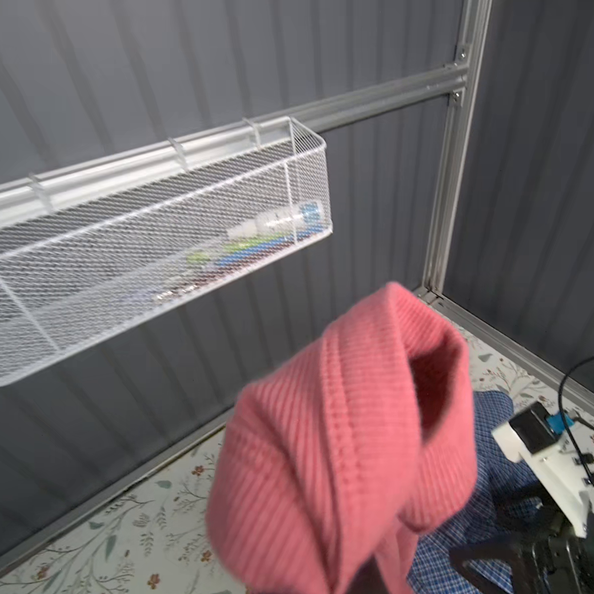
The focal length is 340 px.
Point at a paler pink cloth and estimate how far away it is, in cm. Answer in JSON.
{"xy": [326, 516], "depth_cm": 7.2}
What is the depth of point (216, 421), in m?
0.66
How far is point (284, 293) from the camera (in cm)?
63.3
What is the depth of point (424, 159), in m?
0.68
